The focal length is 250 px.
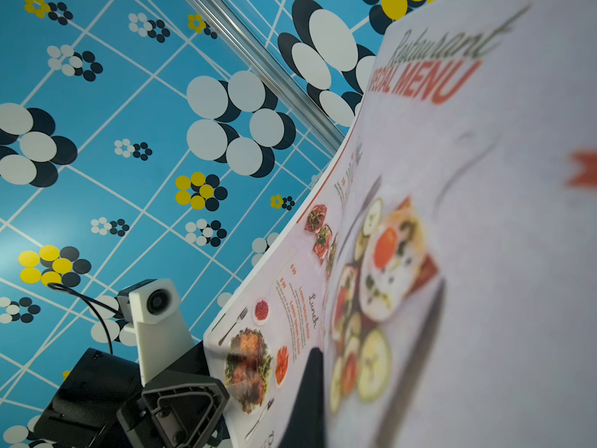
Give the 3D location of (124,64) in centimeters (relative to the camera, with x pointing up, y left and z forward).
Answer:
(27.0, 31.3, 47.1)

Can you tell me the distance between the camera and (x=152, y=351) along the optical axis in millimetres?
246

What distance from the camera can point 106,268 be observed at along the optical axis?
522 mm

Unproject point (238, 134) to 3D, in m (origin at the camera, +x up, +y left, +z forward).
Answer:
(0.181, 0.126, 0.545)

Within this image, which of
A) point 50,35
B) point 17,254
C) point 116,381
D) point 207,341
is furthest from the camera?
point 17,254

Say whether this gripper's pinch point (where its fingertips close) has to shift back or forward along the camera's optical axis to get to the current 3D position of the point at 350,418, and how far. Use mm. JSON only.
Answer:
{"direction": "back", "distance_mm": 34}

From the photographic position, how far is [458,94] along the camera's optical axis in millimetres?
57

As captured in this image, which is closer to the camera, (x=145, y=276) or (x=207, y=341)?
(x=207, y=341)

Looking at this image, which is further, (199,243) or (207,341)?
(199,243)

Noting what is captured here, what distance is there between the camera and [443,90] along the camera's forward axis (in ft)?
0.199

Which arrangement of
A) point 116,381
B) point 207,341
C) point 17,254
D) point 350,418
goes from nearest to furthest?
point 350,418 → point 207,341 → point 116,381 → point 17,254

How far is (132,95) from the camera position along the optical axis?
18.98 inches

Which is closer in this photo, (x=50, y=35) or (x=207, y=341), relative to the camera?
(x=207, y=341)

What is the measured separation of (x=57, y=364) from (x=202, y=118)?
0.533 meters

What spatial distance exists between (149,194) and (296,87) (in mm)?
365

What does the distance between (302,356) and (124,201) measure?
0.500 meters

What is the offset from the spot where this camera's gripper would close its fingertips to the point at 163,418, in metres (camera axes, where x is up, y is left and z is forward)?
(-0.099, 0.116, 0.119)

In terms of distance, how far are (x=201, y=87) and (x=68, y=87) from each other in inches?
8.43

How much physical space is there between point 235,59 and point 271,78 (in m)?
0.080

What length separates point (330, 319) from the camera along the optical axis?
0.092 m

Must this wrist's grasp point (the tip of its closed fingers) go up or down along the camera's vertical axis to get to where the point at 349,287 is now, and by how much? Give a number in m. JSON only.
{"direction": "up", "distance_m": 0.029}

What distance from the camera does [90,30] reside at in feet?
1.479

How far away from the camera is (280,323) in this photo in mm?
187

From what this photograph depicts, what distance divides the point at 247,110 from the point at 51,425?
50.8 centimetres

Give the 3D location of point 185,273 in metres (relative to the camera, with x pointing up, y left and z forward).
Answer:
(-0.100, 0.244, 0.566)

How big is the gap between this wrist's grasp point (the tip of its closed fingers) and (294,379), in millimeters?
81

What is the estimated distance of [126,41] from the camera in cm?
46.6
